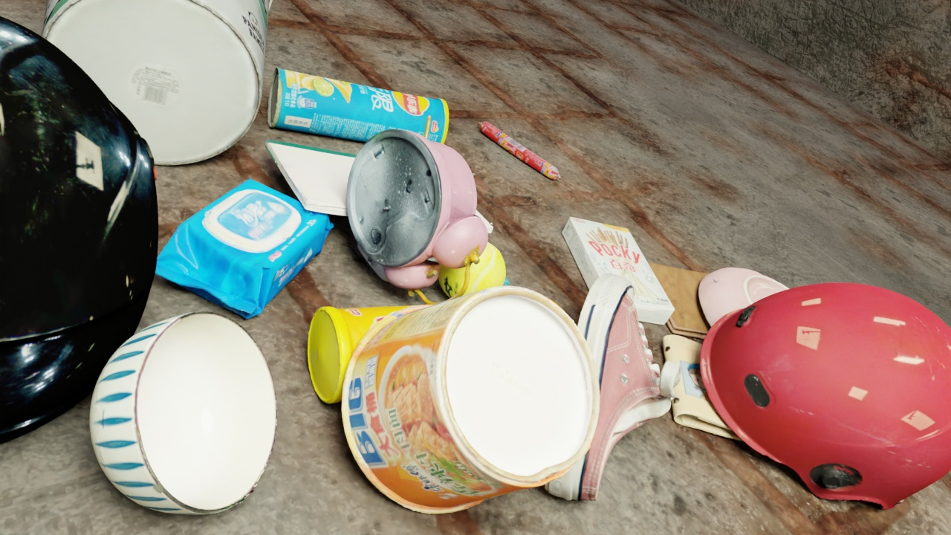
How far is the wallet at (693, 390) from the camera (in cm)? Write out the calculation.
Edges: (670, 334), (710, 433)
True size parallel to the image plane ~ 10.7 cm
Size in pixels = sqrt((710 - 670)**2 + (433 - 334)**2) = 107 px
Focal length ~ 680 px
Depth = focal length * true size / size in pixels = 680 * 10.7 / 107 = 68.0 cm
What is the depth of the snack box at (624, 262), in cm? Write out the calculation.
Edges: (585, 219), (648, 323)
True size parallel to the image plane ~ 14.2 cm
Size in pixels = sqrt((648 - 585)**2 + (323 - 219)**2) = 122 px
Depth = focal length * true size / size in pixels = 680 * 14.2 / 122 = 79.1 cm
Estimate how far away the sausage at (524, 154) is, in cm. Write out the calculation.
Edges: (478, 123), (559, 178)
True size parallel to the image plane ~ 14.1 cm
Size in pixels = sqrt((559 - 478)**2 + (178 - 123)**2) = 98 px
Depth = focal length * true size / size in pixels = 680 * 14.1 / 98 = 97.8 cm
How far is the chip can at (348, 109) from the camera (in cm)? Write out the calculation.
Edges: (269, 96), (448, 130)
True size parallel to the image plane ~ 22.4 cm
Size in pixels = sqrt((448 - 269)**2 + (130 - 96)**2) = 182 px
Depth = focal length * true size / size in pixels = 680 * 22.4 / 182 = 83.7 cm
